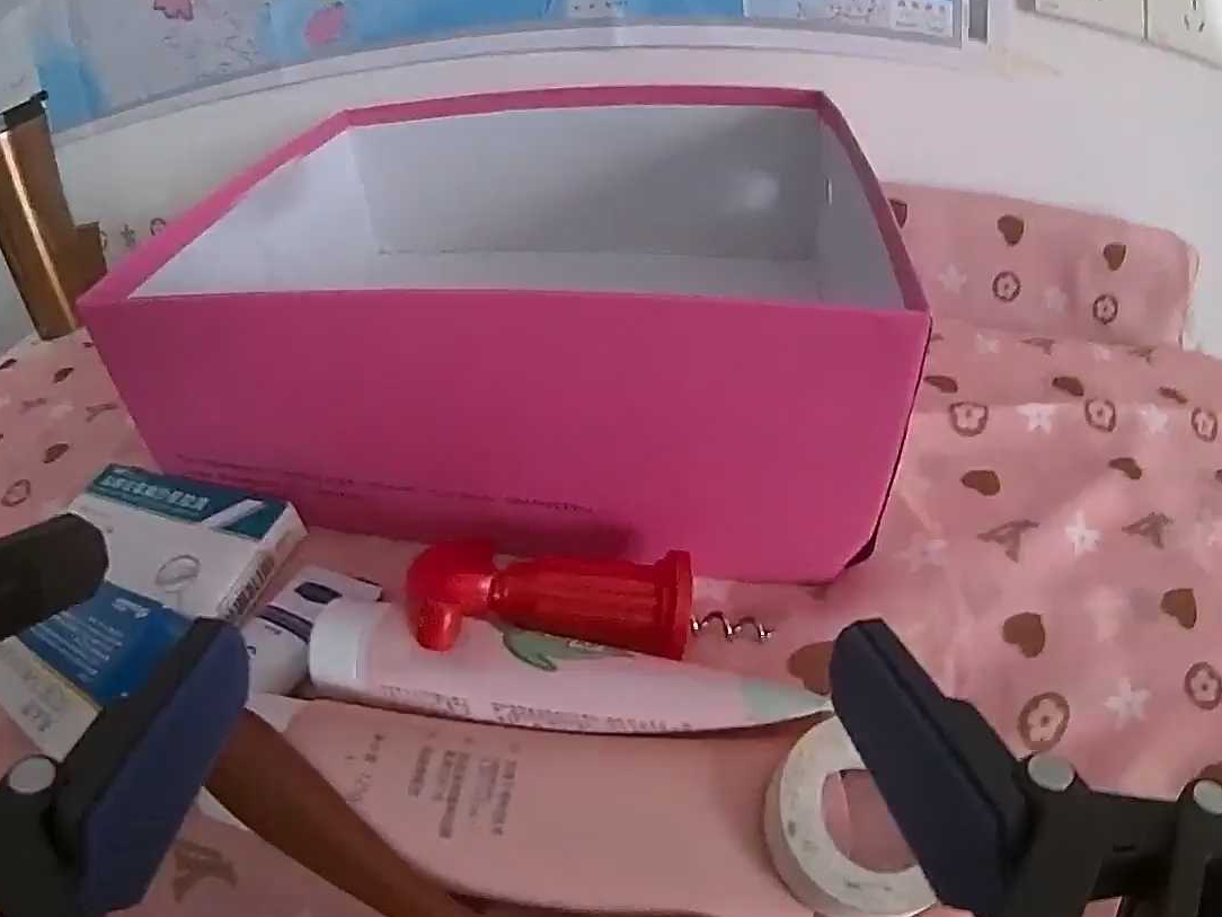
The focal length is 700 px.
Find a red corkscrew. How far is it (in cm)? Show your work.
Location: (552, 597)
Endpoints: (405, 595), (691, 605)
Apparent size = sqrt((691 - 405)^2 + (605 - 595)^2) = 286 px
Actual size ≈ 8.0 cm
Distance = focal length * actual size / apparent size = 700 * 8.0 / 286 = 19.6 cm
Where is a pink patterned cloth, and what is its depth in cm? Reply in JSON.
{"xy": [1127, 535], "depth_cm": 21.4}
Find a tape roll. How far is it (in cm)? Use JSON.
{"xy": [834, 834], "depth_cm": 14.7}
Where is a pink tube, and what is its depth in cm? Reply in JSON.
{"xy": [564, 681], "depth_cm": 16.4}
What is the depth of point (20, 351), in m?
0.41
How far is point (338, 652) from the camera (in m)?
0.18
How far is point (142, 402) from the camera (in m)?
0.23
